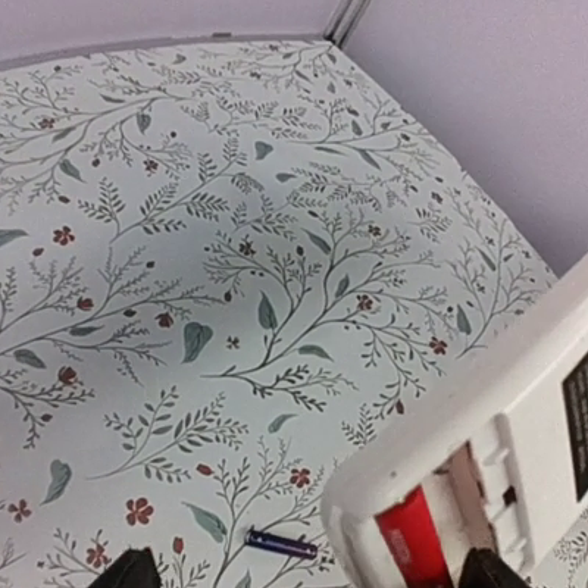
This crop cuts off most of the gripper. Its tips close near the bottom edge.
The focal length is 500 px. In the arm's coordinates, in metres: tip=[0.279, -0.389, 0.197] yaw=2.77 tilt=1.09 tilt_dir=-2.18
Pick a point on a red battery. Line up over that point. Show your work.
Red battery: at (407, 528)
Spot straight below the gripper: (308, 581)
Offset right in the picture ≈ 0.005 m
Offset up in the picture ≈ 0.006 m
Picture right, in the arm's axes = (cos(yaw), sin(yaw)) = (cos(2.77), sin(2.77)) = (-0.932, 0.363)
Picture up, in the arm's axes = (-sin(yaw), cos(yaw)) = (-0.363, -0.932)
Move = offset right × picture right + offset up × picture up = 0.005 × (-0.932, 0.363) + 0.006 × (-0.363, -0.932) = (-0.007, -0.004) m
New position = tip + move = (0.279, -0.389) + (-0.007, -0.004) = (0.272, -0.393) m
Distance to move = √((-0.007)² + (-0.004)²) = 0.008 m
Lined up to begin with (within 0.02 m)? 0.008 < 0.02, so yes
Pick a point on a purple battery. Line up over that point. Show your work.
Purple battery: at (284, 546)
Spot straight below the gripper: (308, 581)
Offset right in the picture ≈ 0.066 m, after correcting for the viewing angle (in raw pixels, the point is left of the landing spot)
Offset up in the picture ≈ 0.039 m
Picture right, in the arm's axes = (cos(yaw), sin(yaw)) = (cos(2.77), sin(2.77)) = (-0.932, 0.363)
Picture up, in the arm's axes = (-sin(yaw), cos(yaw)) = (-0.363, -0.932)
Move = offset right × picture right + offset up × picture up = 0.066 × (-0.932, 0.363) + 0.039 × (-0.363, -0.932) = (-0.076, -0.012) m
New position = tip + move = (0.279, -0.389) + (-0.076, -0.012) = (0.203, -0.401) m
Distance to move = √((-0.076)² + (-0.012)²) = 0.077 m
Lined up to begin with (within 0.02 m)? 0.077 ≥ 0.02, so no
